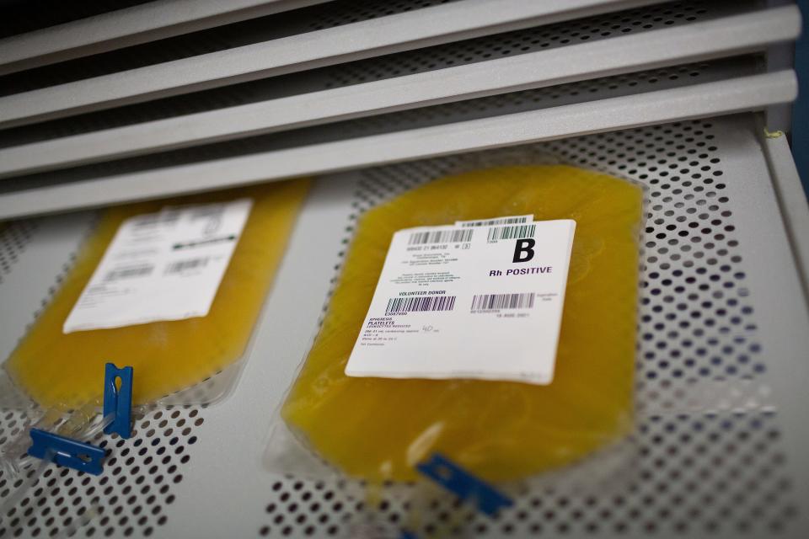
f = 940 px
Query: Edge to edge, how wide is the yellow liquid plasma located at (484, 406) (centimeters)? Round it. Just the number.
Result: 14
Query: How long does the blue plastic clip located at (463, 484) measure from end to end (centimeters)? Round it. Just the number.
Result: 4
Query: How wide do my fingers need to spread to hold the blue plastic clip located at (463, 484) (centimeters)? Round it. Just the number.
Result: 1
